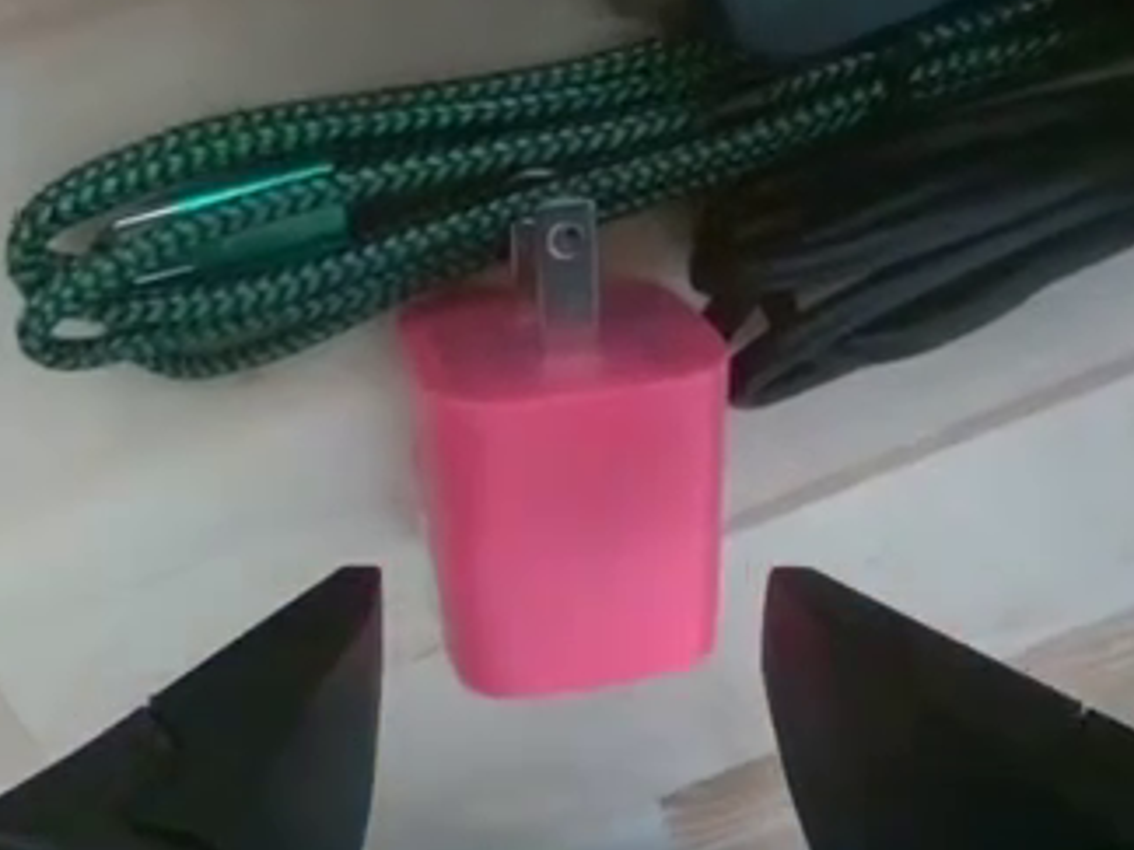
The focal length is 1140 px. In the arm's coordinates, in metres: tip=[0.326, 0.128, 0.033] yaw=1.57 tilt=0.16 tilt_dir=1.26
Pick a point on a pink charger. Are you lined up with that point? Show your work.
Pink charger: at (572, 369)
Going straight down, the gripper lands at: (550, 543)
Gap right in the picture ≈ 0.002 m
Gap up in the picture ≈ 0.018 m
Picture right, in the arm's axes = (cos(yaw), sin(yaw)) = (cos(1.57), sin(1.57)) = (0.001, 1.000)
Picture up, in the arm's axes = (-sin(yaw), cos(yaw)) = (-1.000, 0.001)
Move = gap right × picture right + gap up × picture up = 0.002 × (0.001, 1.000) + 0.018 × (-1.000, 0.001) = (-0.018, 0.002) m
Target = tip + move = (0.326, 0.128) + (-0.018, 0.002) = (0.308, 0.130) m
Length of the move = √((-0.018)² + 0.002²) = 0.018 m
Lined up (within 0.02 m)? 0.018 < 0.02, so yes
